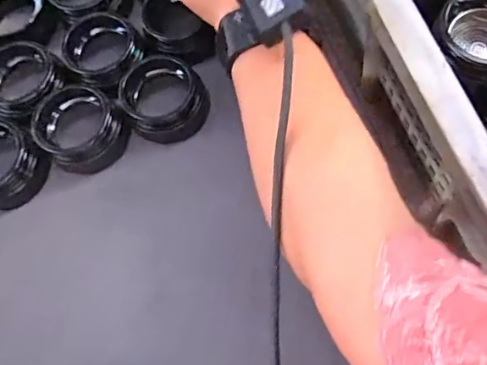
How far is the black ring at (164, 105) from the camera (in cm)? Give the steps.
Endpoints: (117, 99), (210, 99)
Real span ≈ 7.5 cm
Span in pixels = 210 − 117 = 93 px
Focal length ≈ 510 px
Depth = focal length × real span ÷ span in pixels = 510 × 7.5 ÷ 93 = 41.1 cm
